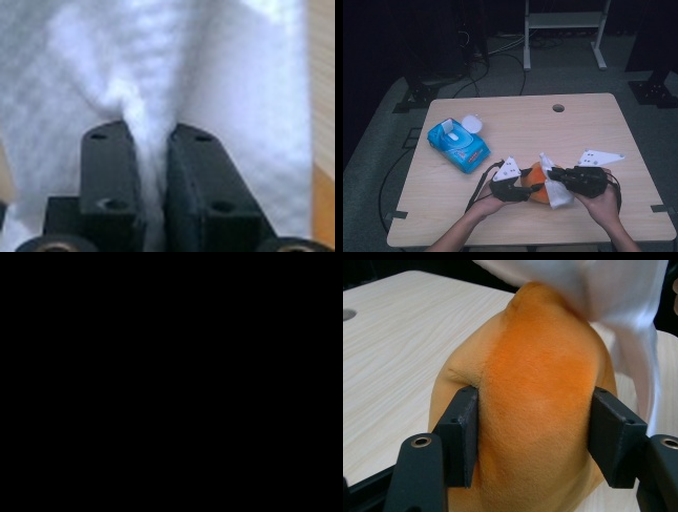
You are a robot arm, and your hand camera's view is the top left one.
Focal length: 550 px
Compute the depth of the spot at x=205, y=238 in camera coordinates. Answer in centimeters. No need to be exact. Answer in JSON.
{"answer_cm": 8}

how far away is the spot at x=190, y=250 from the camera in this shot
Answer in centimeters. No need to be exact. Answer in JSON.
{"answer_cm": 8}

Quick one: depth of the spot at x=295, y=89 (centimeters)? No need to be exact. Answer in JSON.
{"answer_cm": 13}

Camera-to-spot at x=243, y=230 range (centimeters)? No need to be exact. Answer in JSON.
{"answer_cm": 8}

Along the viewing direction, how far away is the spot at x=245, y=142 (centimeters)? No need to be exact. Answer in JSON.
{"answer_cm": 13}

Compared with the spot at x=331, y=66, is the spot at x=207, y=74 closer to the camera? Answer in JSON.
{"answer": true}

